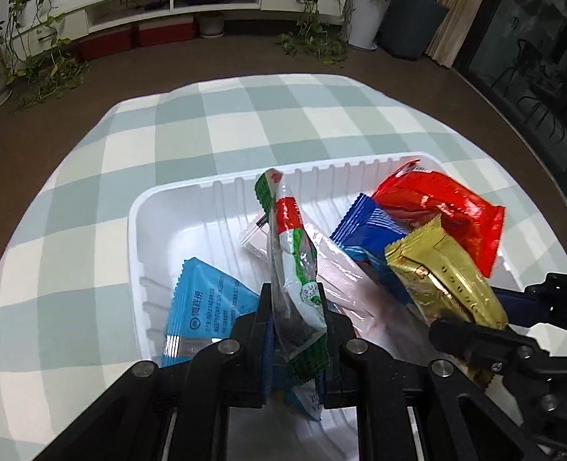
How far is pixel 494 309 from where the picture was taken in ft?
0.356

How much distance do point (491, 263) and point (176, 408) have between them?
8.48 inches

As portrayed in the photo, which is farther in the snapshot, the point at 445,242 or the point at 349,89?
the point at 349,89

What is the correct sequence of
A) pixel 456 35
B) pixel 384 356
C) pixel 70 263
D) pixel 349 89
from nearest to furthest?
pixel 384 356, pixel 70 263, pixel 349 89, pixel 456 35

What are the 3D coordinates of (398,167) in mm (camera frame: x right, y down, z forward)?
(106, -58, 239)

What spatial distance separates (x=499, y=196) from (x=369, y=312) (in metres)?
0.269

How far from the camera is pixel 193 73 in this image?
1134 millimetres

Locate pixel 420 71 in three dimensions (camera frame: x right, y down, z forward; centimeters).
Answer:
(99.9, -116.4, 162.3)

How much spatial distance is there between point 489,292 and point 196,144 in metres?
0.258

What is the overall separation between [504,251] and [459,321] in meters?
0.204

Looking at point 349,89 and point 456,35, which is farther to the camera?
point 456,35

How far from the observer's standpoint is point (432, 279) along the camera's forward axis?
0.125 metres

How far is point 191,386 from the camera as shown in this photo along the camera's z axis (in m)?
0.060

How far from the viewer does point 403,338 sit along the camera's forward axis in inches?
6.91

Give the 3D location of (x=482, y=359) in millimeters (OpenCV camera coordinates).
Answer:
(86, 58, 89)

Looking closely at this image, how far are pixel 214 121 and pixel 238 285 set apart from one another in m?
0.192

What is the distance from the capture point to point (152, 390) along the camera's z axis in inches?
2.30

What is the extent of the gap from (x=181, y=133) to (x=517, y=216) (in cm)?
42.0

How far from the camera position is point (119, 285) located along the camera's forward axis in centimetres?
16.9

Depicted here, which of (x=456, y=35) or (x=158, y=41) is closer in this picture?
(x=158, y=41)

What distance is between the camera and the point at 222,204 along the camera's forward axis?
0.660 ft

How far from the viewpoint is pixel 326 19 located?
1392 millimetres

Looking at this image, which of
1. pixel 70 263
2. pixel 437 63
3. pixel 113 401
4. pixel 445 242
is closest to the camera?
pixel 113 401
